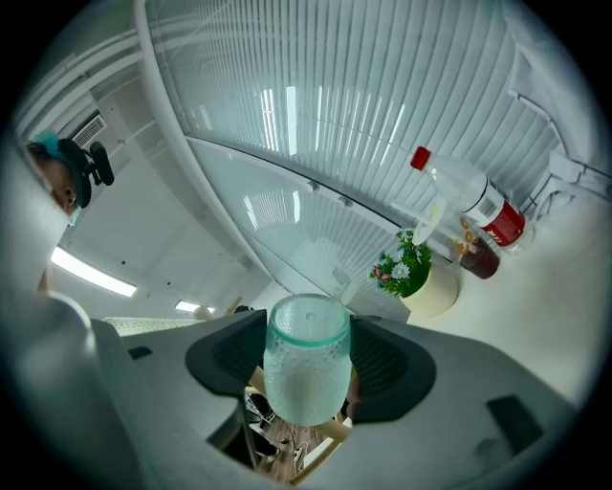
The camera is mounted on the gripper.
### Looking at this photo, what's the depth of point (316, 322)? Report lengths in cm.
8.4 cm

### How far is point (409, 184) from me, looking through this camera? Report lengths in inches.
10.4 in

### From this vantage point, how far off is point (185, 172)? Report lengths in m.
1.610 m

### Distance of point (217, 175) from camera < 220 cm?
yes

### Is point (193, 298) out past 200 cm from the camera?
yes

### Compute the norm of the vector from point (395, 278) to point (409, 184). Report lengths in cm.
20.9 cm

